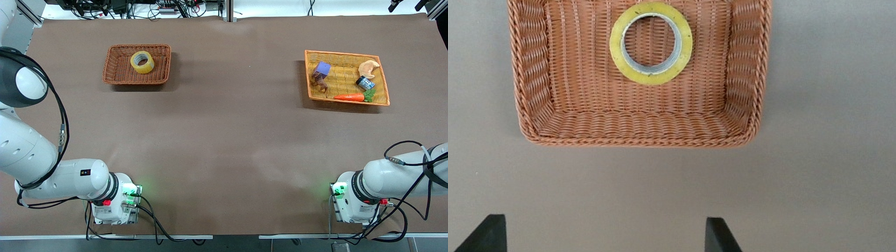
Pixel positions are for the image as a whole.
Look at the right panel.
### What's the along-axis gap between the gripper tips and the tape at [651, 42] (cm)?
The tape at [651, 42] is 36.4 centimetres ahead.

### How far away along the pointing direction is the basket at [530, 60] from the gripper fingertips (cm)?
About 33.5 centimetres along the axis.

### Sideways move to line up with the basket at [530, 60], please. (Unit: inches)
Looks like 5.2 inches left.

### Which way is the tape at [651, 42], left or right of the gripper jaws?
Confirmed: right.

